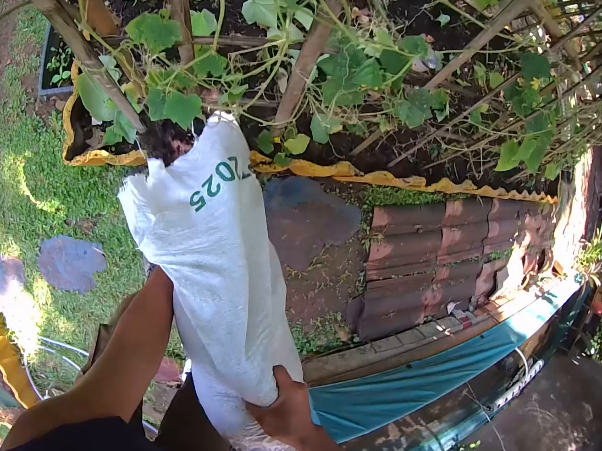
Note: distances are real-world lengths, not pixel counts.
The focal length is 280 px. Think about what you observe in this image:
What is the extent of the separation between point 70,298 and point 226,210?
0.989m

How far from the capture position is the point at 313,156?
84.0cm

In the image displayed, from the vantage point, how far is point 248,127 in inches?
28.90

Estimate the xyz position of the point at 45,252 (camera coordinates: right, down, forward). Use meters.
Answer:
(-1.006, 0.129, 0.780)

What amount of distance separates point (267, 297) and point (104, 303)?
92.3 centimetres

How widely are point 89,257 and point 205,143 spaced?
73.3 cm

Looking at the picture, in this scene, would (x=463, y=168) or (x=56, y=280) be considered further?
(x=463, y=168)

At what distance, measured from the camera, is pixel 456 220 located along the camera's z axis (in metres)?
1.267

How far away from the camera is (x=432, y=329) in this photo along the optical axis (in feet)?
4.280

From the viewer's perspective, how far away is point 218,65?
35.8 cm

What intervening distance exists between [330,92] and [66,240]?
1.052 meters

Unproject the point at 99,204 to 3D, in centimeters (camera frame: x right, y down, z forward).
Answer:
(-72.7, -7.1, 83.6)

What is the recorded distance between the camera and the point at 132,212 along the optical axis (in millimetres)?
446

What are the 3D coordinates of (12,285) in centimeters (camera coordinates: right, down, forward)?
(-131.4, 31.7, 76.5)

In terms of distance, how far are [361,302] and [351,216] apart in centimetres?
41.6

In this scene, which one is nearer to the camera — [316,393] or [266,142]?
[266,142]

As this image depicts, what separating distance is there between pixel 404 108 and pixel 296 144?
0.329 meters

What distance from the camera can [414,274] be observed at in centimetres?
128.9

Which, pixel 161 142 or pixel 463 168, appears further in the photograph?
pixel 463 168

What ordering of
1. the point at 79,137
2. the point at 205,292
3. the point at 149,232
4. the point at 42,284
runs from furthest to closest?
the point at 42,284 > the point at 79,137 > the point at 149,232 > the point at 205,292

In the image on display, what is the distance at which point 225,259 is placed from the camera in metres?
0.412

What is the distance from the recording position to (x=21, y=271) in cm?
75.2

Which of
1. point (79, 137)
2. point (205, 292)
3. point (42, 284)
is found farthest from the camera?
point (42, 284)
